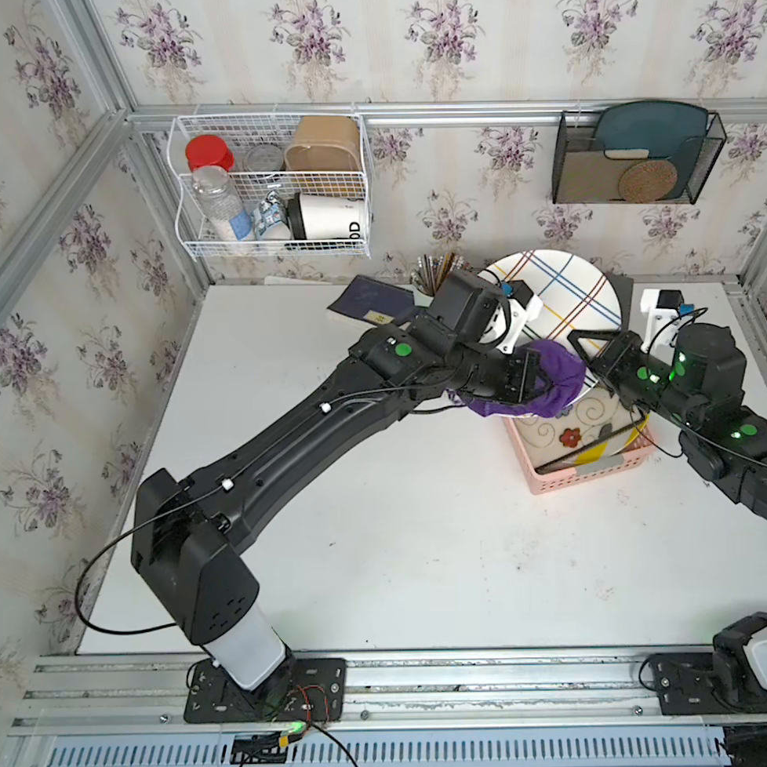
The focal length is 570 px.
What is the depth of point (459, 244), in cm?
120.8
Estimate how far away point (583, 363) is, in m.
0.712
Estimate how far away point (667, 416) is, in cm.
64.8
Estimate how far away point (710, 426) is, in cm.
59.3
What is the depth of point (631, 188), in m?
1.002
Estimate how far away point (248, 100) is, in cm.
97.4
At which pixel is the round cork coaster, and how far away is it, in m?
(644, 180), 0.987 m
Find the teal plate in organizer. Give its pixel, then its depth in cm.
(675, 133), 96.4 cm
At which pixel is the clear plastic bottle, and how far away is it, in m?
(210, 183), 0.868 m
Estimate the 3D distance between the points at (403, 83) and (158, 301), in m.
0.621
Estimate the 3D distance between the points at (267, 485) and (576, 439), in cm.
59.3
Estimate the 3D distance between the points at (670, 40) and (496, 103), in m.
0.292
